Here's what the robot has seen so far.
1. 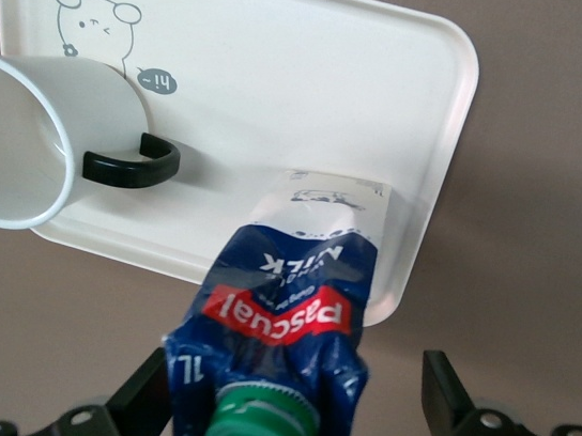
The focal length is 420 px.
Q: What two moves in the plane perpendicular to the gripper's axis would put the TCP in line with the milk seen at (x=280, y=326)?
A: 0.7 cm left and 2.3 cm up, then it's aligned.
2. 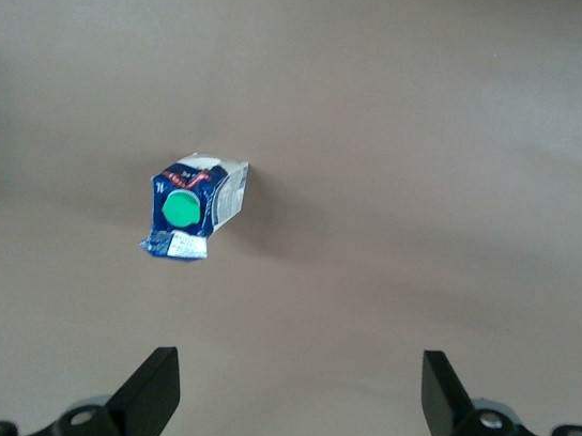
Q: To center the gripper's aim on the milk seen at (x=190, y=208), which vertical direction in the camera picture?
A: Needs to go up.
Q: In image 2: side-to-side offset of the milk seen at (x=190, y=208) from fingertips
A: Roughly 11.7 cm left.
